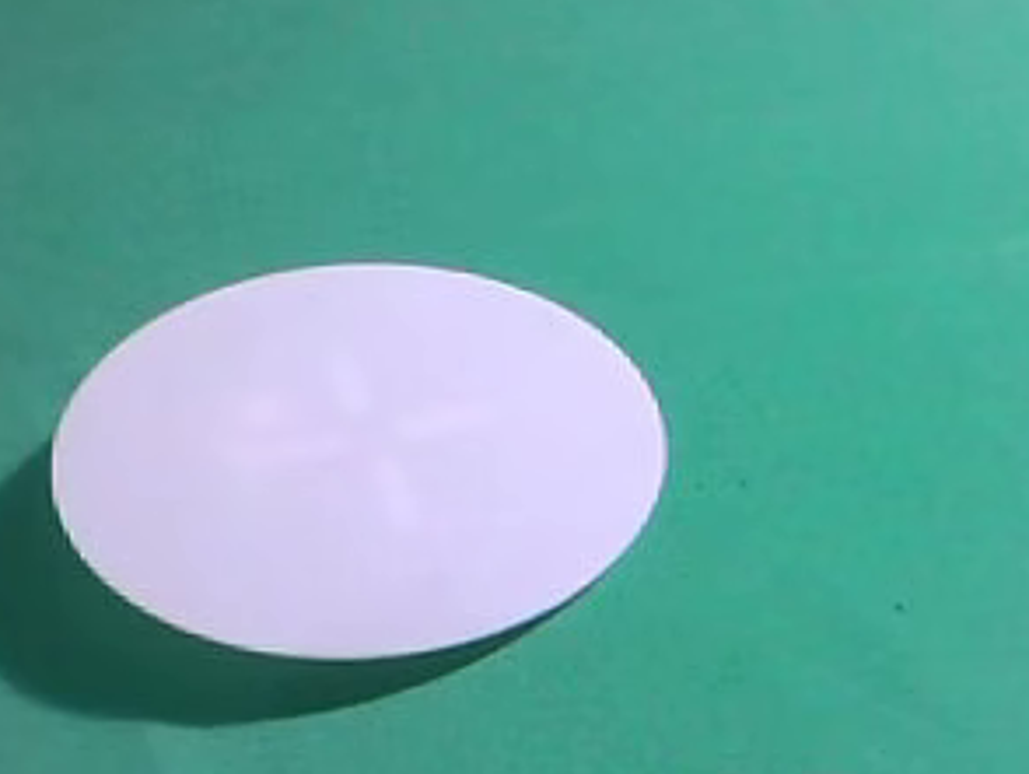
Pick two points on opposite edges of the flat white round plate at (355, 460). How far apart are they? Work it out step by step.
True size ≈ 11.8 cm
Opposite edges: (54, 460), (666, 460)
Size in the image = 666 - 54 = 612 px
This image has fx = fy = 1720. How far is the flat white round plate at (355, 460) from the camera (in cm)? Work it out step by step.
Depth = focal length · true size / size in the image = 1720 · 11.8 / 612 = 33.2 cm
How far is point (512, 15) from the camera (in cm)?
50.9
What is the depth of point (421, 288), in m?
0.383
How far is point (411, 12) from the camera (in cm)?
51.4
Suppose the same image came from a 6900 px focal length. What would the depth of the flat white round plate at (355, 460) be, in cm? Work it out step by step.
Depth = focal length · true size / size in the image = 6900 · 11.8 / 612 = 133.0 cm
